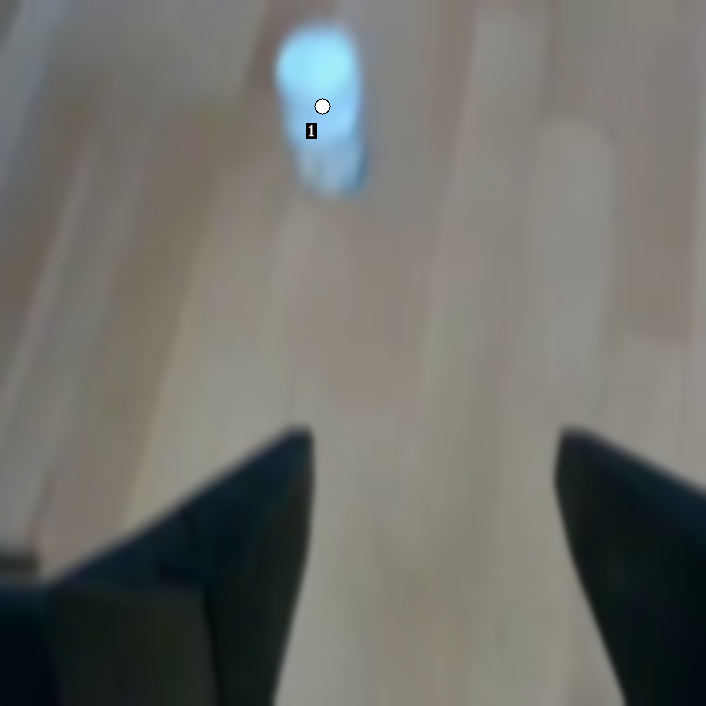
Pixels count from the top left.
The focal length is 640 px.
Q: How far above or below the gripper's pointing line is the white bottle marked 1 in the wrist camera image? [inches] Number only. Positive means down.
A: -2.6
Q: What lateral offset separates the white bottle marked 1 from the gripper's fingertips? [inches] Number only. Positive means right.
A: -1.5
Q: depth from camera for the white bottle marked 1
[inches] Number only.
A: 12.2
